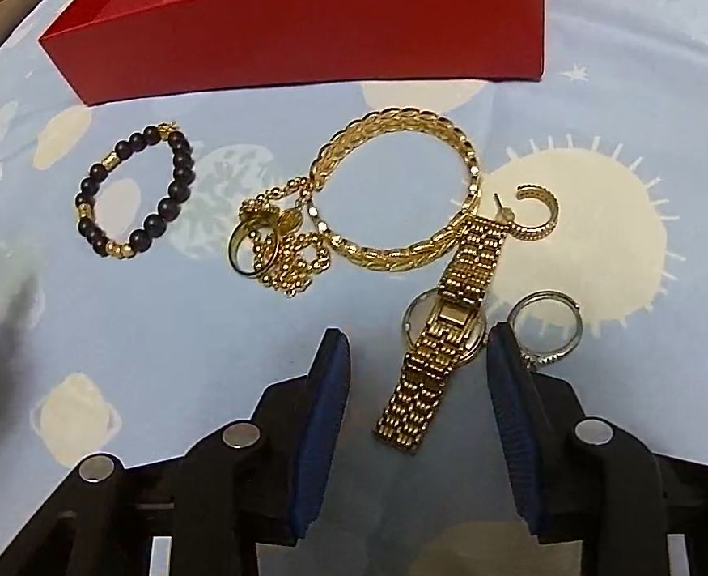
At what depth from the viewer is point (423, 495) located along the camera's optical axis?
115mm

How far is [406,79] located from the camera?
6.98 inches

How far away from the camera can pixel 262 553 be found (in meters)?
0.117

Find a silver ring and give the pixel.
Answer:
(549, 325)

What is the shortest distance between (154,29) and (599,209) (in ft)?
0.604

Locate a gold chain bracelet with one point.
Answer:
(397, 191)

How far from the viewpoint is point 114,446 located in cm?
14.2

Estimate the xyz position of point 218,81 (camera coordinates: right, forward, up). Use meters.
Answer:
(-0.062, 0.200, 0.088)

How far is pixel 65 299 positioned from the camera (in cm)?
17.6

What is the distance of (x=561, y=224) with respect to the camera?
0.442 ft

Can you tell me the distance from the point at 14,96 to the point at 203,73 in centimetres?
20.9

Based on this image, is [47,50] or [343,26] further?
[47,50]

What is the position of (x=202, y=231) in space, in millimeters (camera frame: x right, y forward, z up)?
(-54, 171, 19)

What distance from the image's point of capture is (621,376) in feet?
0.368

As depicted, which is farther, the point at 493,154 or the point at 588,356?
the point at 493,154

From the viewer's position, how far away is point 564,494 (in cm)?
6.7

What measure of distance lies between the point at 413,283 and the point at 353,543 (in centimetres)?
7.3

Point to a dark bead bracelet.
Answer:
(138,191)

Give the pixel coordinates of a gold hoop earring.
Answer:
[535, 213]

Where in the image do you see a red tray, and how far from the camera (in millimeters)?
(337, 25), 159 millimeters

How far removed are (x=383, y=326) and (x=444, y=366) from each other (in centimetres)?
2.2

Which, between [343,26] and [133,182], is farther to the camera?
[133,182]

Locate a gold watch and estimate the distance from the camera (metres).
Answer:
[446, 333], 0.129 metres
